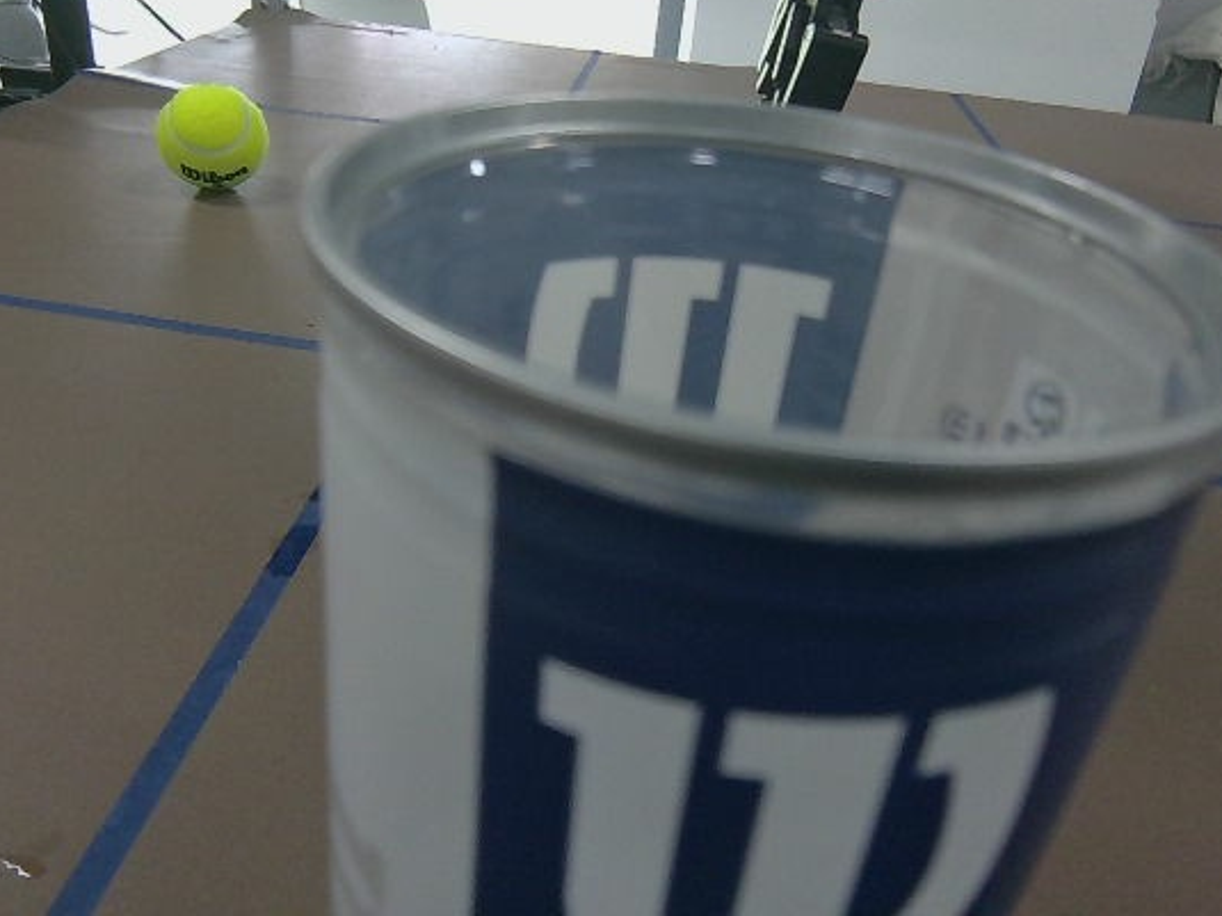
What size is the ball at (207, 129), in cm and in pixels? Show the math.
Physical size ≈ 6.6 cm
Edges: (179, 91), (245, 179)
Size in the image = √((245 − 179)² + (179 − 91)²) = 110 px
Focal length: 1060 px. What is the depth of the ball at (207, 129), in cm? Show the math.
Distance = focal length × physical size ÷ size in the image = 1060 × 6.6 ÷ 110 = 63.6 cm
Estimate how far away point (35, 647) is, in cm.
32.6
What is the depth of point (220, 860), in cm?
26.9
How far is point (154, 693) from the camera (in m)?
0.315
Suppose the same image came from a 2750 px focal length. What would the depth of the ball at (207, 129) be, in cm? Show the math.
Distance = focal length × physical size ÷ size in the image = 2750 × 6.6 ÷ 110 = 165.0 cm
